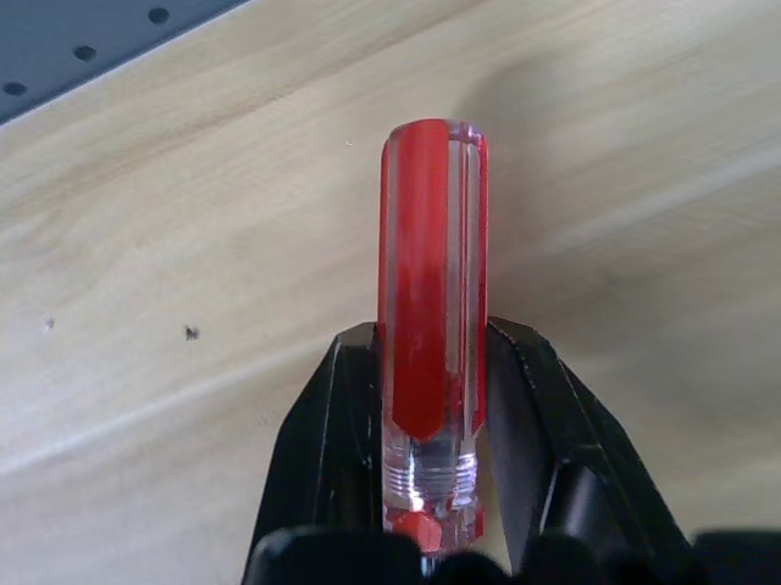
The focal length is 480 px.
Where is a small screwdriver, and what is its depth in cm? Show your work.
Pixel: (431, 323)
Opposite edges: (432, 118), (432, 555)
Size in pixels = 555 − 118 = 437 px
Physical size ≈ 8.9 cm
Distance from the camera = focal length × physical size ÷ size in pixels = 480 × 8.9 ÷ 437 = 9.8 cm
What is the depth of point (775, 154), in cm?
10.5
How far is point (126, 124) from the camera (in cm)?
14.9
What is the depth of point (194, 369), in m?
0.134
